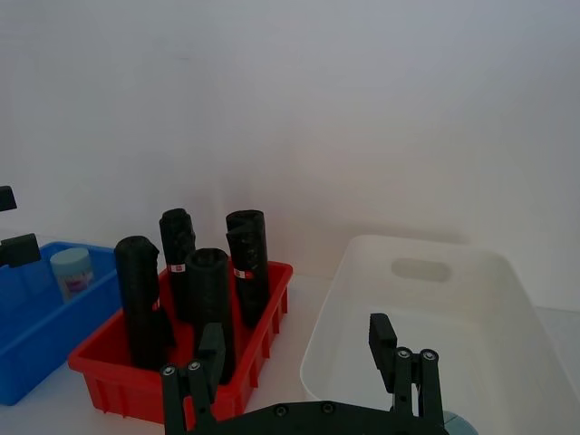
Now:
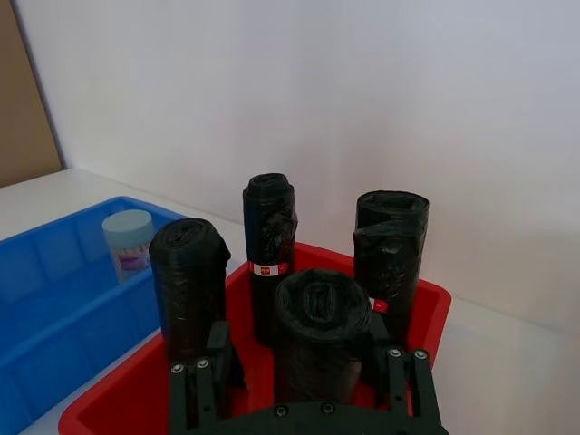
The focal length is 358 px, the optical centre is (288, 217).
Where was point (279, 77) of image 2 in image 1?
[173, 144]
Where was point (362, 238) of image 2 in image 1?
[230, 236]
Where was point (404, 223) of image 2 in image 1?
[251, 225]
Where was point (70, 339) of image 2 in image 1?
[50, 332]
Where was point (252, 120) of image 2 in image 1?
[156, 174]
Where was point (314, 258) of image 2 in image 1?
hidden
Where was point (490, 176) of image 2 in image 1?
[310, 196]
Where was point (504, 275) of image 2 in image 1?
[331, 255]
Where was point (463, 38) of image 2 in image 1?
[279, 121]
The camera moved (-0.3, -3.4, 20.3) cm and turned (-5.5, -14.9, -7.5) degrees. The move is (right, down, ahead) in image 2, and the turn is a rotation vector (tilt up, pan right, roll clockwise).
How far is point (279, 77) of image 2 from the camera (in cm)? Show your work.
Match in image 1: (173, 144)
Lens distortion: small
Corrected for the turn = (173, 144) rotated by (5.5, 14.9, 7.5) degrees = (280, 103)
Parallax in y = 103 − 77 = 26 px
Pixels from centre = 103 − 217 = -114 px
Depth = (focal length × move down − pixels from centre × move ahead) / parallax = (358 × (-3.4) − (-114) × 20.3) / 26 = (-1217.2 − (-2314.2)) / 26 = 1097 / 26 = 42.2 cm
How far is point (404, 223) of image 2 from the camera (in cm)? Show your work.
Match in image 1: (251, 225)
Lens distortion: small
Corrected for the turn = (251, 225) rotated by (5.5, 14.9, 7.5) degrees = (346, 192)
Parallax in x = 346 − 404 = -58 px
Pixels from centre = 346 − 288 = 58 px
Depth = (focal length × move right − pixels from centre × move ahead) / parallax = (358 × (-0.3) − 58 × 20.3) / (-58) = (-107.4 − 1177.4) / (-58) = -1284.8 / (-58) = 22.2 cm
